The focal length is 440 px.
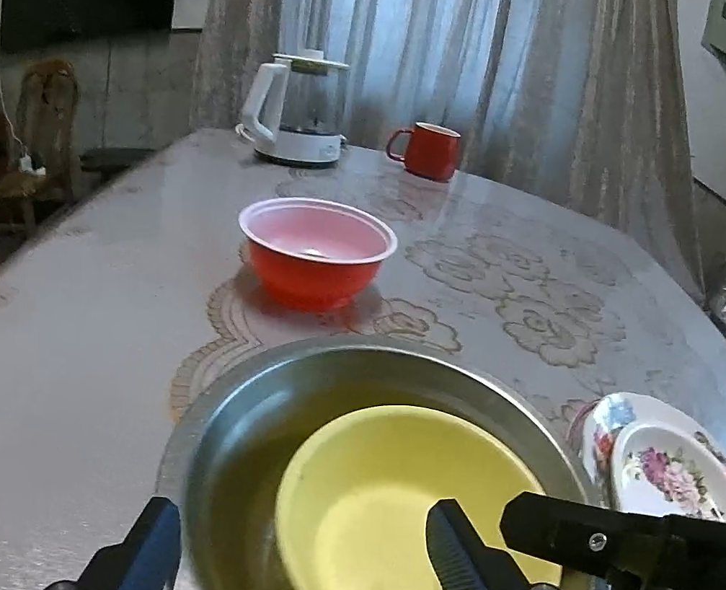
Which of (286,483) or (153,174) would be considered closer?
(286,483)

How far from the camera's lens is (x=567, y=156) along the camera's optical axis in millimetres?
1729

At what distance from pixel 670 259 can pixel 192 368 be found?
7.405ft

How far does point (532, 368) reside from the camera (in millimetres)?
331

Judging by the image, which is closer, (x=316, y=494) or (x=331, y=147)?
(x=316, y=494)

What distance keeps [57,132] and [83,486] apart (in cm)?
224.0

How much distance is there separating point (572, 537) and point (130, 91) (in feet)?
7.39

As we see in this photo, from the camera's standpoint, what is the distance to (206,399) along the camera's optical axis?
158 mm

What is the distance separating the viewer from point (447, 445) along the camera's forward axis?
0.621 feet

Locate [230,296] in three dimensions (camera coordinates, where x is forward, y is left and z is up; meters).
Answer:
(0.317, 0.097, 0.000)

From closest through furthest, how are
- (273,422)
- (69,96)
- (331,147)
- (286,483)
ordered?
1. (286,483)
2. (273,422)
3. (331,147)
4. (69,96)

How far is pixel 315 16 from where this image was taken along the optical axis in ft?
5.17

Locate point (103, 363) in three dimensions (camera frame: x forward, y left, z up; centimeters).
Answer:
(23.1, 15.4, -3.6)

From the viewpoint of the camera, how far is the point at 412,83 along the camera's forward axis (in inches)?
67.54

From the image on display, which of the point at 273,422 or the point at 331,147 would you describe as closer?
the point at 273,422

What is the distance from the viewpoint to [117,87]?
5.648 feet

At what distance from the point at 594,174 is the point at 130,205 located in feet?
6.03

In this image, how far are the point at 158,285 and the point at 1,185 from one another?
196.5cm

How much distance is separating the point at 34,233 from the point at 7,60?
1052 millimetres

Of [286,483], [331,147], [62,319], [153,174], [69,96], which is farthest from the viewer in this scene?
[69,96]

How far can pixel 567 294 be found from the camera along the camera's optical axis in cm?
48.2

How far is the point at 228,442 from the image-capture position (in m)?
0.16

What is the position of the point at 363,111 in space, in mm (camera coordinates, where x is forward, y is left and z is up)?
(1779, -21, 785)
